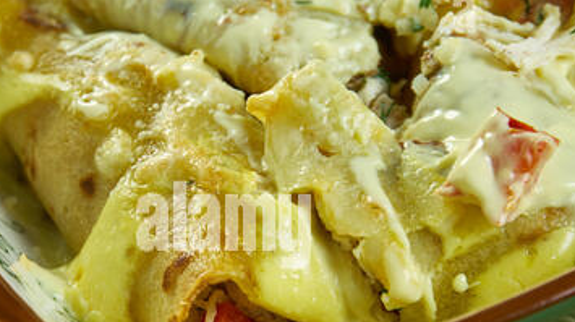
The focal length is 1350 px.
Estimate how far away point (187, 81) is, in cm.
32.1
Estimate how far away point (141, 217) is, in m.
0.306
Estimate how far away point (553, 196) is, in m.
0.290
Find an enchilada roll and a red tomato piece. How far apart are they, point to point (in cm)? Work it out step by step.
Enchilada roll: pixel (221, 292), depth ≈ 30.4 cm
Red tomato piece: pixel (506, 167), depth ≈ 28.3 cm
Gap across the image ≈ 6.6 cm
Depth gap = 30.4 − 28.3 = 2.1 cm
Straight-line distance = √(gap across the image² + depth gap²) = √(6.6² + 2.1²) = 6.9 cm
